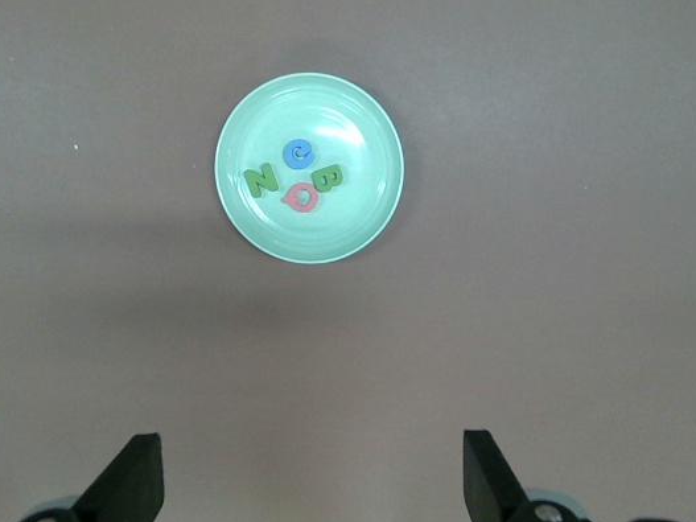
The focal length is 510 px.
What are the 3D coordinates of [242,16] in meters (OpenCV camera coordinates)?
(-0.110, -0.255, 0.526)

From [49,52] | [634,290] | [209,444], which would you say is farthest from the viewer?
[209,444]

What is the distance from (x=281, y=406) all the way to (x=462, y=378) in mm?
218

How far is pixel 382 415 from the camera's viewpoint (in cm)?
61.6

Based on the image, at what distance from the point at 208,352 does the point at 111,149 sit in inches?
9.89

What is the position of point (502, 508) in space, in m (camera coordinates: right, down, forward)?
(0.034, 0.055, 0.113)

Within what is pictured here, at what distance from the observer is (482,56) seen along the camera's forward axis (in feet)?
1.749

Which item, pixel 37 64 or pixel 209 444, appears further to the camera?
pixel 209 444

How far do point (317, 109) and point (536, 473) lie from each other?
20.02 inches

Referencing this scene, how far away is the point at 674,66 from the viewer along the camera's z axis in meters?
0.534

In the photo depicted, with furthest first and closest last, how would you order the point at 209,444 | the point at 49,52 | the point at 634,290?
the point at 209,444
the point at 634,290
the point at 49,52

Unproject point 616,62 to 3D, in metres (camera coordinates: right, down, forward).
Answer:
(0.283, -0.209, 0.533)

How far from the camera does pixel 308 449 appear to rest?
0.625 m

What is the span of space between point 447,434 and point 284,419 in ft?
0.647

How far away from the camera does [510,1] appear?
52.2 cm

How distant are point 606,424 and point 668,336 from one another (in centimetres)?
12.8

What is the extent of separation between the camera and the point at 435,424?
0.618 meters

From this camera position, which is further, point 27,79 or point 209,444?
point 209,444

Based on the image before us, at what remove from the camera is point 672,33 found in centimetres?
52.7

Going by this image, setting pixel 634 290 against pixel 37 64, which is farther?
pixel 634 290

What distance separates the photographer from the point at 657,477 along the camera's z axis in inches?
24.88

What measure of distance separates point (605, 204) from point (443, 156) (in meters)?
0.189

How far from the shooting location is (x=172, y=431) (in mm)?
621
